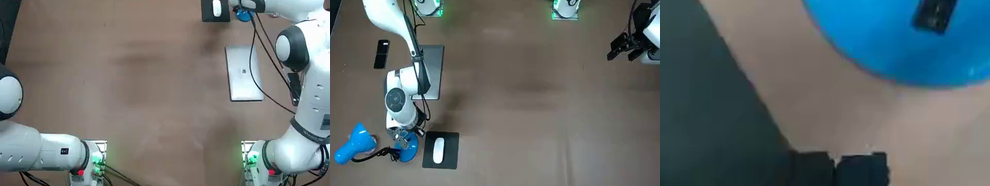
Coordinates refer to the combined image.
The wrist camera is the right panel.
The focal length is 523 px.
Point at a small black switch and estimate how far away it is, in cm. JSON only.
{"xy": [935, 8], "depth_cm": 21.5}
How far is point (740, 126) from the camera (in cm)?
23.7
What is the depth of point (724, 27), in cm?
23.9
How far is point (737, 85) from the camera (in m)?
0.238
